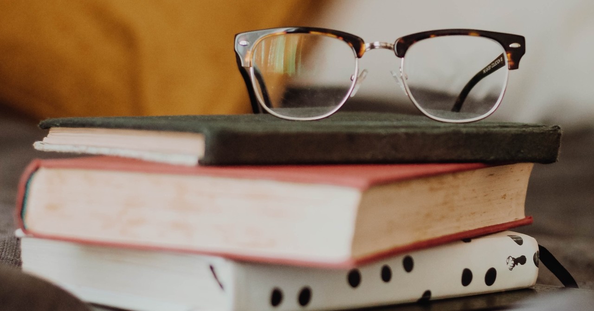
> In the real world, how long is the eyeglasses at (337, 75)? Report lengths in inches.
Looks like 5.6 in.
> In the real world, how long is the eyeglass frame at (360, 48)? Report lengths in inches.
Looks like 5.6 in.
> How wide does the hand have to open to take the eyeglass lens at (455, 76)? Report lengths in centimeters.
Around 5.5 cm across.
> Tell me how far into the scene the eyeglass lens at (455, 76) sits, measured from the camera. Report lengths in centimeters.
I'd say 45.4 cm.
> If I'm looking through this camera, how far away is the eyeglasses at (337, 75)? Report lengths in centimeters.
That's 42.2 cm.
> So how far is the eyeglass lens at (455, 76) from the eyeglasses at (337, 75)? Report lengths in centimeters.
7.6 cm
